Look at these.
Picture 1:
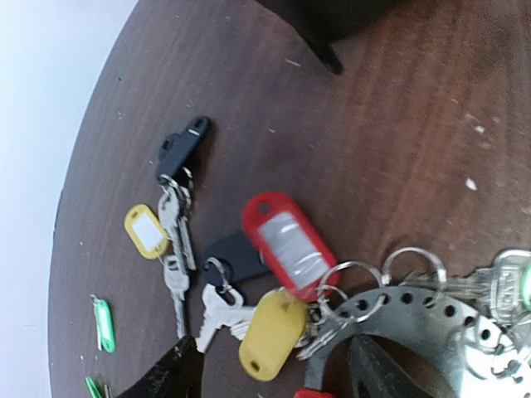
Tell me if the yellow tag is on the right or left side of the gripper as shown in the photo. left
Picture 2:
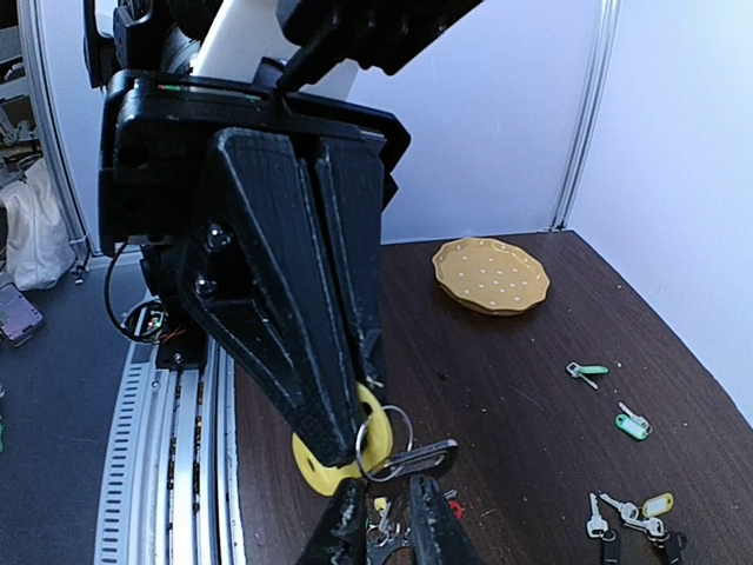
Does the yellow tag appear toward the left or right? right
